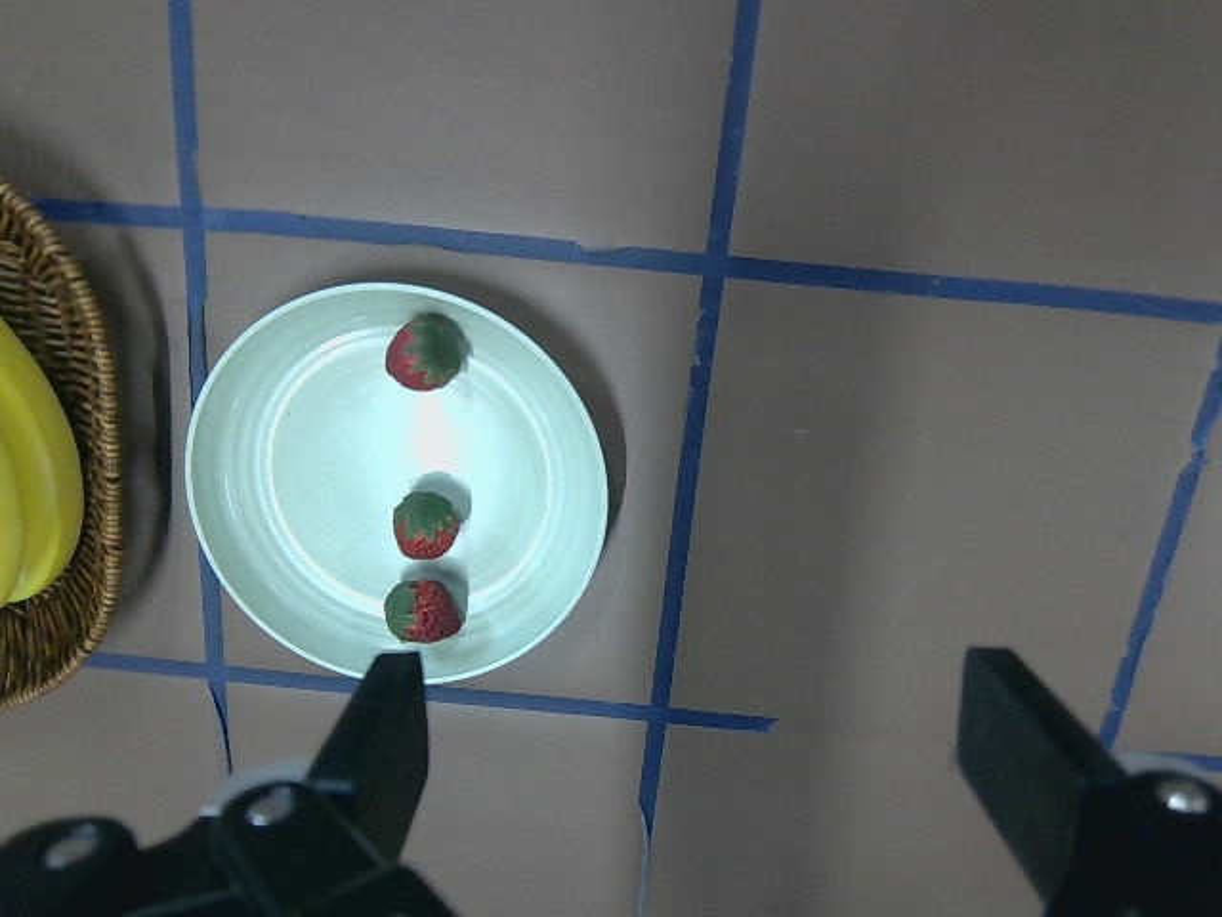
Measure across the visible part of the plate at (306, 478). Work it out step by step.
Actual size ≈ 19.9 cm
Edge pixels: (186, 483), (608, 483)
Size in the image = 608 − 186 = 422 px
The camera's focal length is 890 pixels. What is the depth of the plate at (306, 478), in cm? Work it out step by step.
Distance = focal length × actual size / size in the image = 890 × 19.9 / 422 = 42.0 cm
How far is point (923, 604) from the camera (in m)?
0.453
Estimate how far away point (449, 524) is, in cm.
42.2
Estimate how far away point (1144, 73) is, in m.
0.374
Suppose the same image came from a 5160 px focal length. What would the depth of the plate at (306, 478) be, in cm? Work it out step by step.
Distance = focal length × actual size / size in the image = 5160 × 19.9 / 422 = 243.3 cm
